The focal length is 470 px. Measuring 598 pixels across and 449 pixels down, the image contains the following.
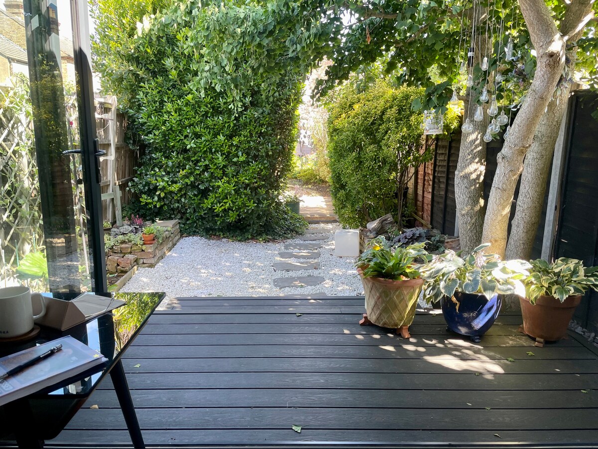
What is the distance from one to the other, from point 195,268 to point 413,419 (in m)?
3.52

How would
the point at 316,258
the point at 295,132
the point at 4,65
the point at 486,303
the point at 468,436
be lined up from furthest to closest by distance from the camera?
the point at 295,132, the point at 316,258, the point at 486,303, the point at 4,65, the point at 468,436

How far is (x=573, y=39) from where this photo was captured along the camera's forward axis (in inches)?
105

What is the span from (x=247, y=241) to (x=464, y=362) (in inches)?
166

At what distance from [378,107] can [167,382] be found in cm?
409

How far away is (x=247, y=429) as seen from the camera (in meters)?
1.82

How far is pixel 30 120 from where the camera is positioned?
7.58 ft

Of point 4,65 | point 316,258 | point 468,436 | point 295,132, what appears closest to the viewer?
point 468,436

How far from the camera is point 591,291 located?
9.42 ft

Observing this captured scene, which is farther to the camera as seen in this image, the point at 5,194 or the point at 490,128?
the point at 490,128

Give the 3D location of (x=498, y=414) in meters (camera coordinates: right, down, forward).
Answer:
(0.82, 0.78, 1.92)

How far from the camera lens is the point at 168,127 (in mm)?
5938

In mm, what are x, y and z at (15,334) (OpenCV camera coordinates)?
(-763, 296, 1256)

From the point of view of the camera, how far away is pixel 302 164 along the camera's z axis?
13.4 metres

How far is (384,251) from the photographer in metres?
2.83

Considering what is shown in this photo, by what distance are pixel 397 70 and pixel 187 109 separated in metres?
2.95

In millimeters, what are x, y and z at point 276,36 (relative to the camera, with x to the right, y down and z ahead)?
(-152, -1261, 3123)

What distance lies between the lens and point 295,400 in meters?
2.01

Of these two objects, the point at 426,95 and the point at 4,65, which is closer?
the point at 4,65

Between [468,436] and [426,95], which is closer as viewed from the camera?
[468,436]

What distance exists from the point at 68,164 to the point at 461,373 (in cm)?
232

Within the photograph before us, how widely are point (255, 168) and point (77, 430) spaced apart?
174 inches

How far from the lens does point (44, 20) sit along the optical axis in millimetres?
2363
